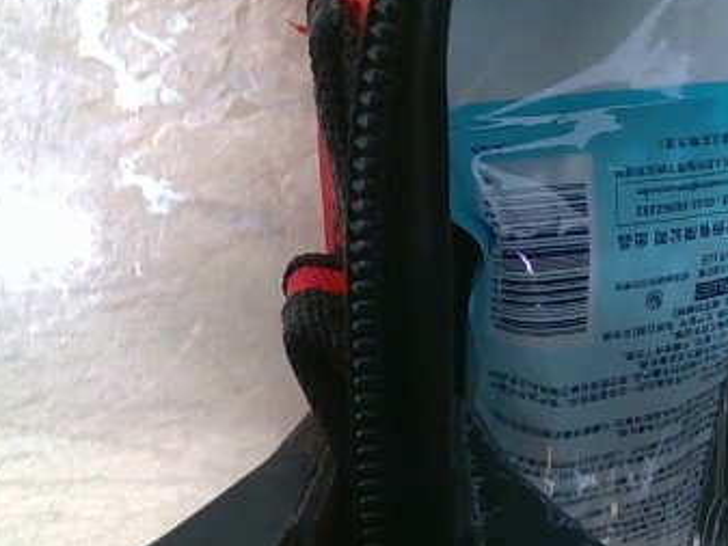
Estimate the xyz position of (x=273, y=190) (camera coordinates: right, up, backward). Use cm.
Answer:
(-1.6, 1.5, -15.4)

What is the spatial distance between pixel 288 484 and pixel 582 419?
62 millimetres

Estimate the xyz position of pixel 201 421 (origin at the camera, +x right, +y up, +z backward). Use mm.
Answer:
(-31, -29, -169)

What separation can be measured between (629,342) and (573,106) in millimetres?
42

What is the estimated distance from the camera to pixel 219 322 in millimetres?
162

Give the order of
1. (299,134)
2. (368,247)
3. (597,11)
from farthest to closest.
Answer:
1. (299,134)
2. (597,11)
3. (368,247)

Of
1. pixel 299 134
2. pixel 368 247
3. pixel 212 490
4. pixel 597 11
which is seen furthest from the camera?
pixel 212 490

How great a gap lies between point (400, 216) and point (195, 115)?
7.0 centimetres

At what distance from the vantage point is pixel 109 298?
15.7 centimetres

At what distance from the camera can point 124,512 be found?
0.173m

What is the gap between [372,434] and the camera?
0.095 m

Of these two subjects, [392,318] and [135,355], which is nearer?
[392,318]

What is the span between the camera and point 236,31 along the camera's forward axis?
5.67 inches

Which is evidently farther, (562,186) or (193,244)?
(193,244)

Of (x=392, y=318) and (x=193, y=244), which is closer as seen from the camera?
(x=392, y=318)

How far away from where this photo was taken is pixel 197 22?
14.3 cm

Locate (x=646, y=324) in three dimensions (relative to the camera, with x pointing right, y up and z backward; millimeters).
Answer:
(48, -9, -139)

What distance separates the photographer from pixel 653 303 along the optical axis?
138 millimetres

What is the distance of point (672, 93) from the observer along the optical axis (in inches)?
5.01

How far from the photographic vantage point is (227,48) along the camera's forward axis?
14.5cm

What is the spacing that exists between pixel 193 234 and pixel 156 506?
0.058 m
